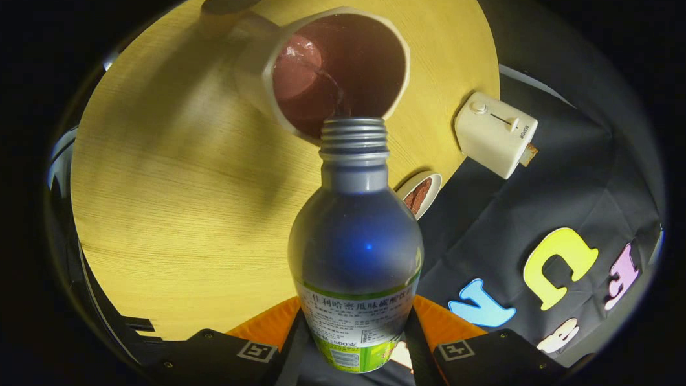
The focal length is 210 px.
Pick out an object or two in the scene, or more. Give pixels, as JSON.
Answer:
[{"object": "cup", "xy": [344, 67]}]

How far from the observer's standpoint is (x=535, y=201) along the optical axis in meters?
0.48

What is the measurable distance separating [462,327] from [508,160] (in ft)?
1.47

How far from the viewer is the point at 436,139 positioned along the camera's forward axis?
17.16 inches

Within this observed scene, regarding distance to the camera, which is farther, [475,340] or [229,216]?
[229,216]

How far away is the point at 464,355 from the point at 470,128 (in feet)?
1.56

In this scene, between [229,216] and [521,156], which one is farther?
[521,156]

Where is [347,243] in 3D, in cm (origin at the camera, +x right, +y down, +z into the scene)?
(0.1, 2.1, 7.4)

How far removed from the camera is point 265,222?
12.37 inches

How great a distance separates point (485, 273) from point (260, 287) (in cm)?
68.6

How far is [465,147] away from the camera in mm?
479

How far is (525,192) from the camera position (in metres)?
0.51

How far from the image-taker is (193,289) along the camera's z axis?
0.29 meters

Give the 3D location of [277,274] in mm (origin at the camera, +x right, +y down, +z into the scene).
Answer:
(-148, 202, 423)

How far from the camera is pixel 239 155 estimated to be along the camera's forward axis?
22.8 centimetres

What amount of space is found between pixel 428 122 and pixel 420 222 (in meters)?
0.44

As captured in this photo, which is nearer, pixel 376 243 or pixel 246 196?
pixel 376 243

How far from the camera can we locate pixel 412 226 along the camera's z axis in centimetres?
8.5
